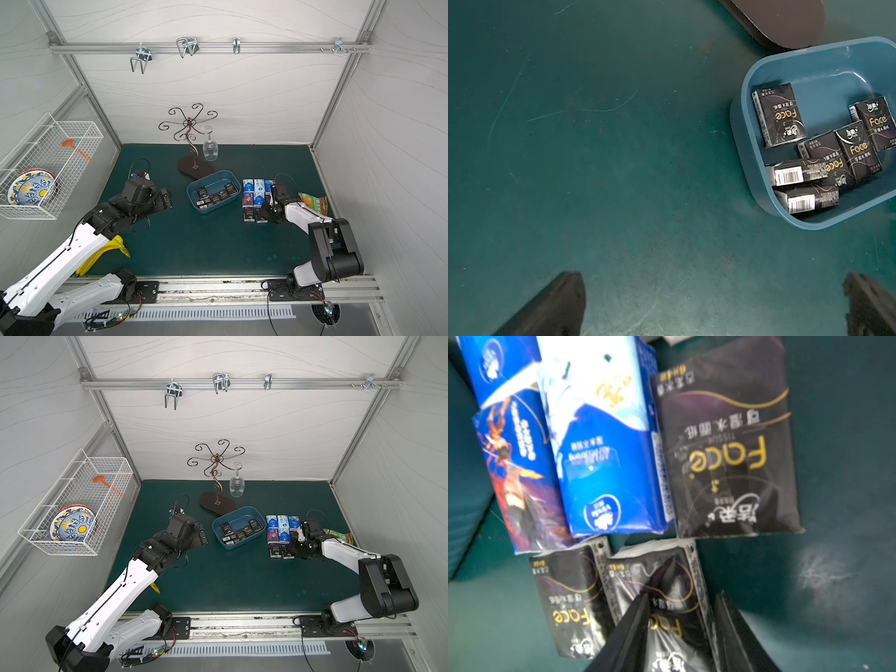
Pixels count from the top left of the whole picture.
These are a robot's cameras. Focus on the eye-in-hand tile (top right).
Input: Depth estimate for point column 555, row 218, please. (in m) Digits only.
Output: 0.294
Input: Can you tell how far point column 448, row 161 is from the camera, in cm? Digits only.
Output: 28.6
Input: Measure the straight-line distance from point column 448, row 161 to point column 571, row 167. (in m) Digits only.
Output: 0.094
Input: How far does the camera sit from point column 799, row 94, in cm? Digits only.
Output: 34.4
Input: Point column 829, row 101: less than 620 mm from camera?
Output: yes
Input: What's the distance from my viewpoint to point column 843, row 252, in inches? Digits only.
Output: 13.2
